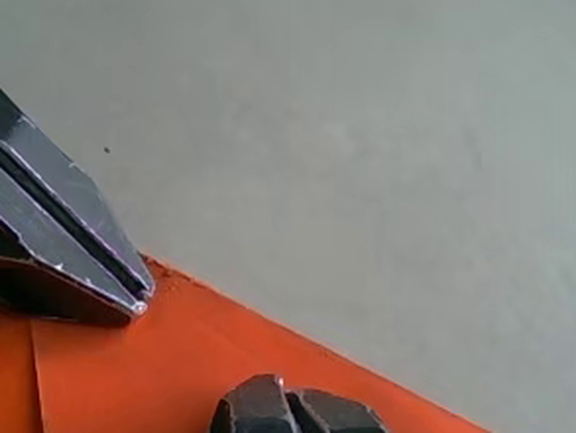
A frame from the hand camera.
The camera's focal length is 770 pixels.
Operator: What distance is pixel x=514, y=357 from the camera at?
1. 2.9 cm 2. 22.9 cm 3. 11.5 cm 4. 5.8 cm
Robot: 3
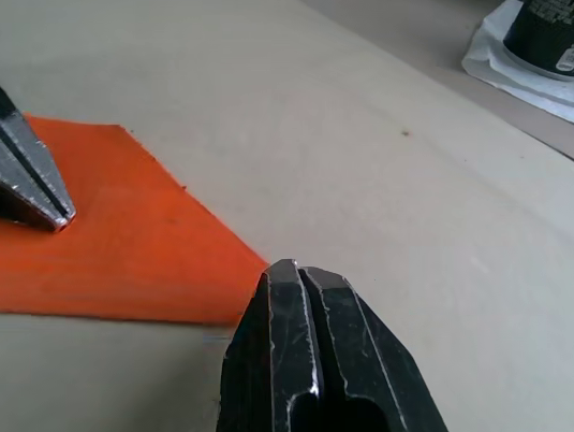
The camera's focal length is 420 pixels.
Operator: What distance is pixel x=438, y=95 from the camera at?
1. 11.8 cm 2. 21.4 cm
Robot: 2
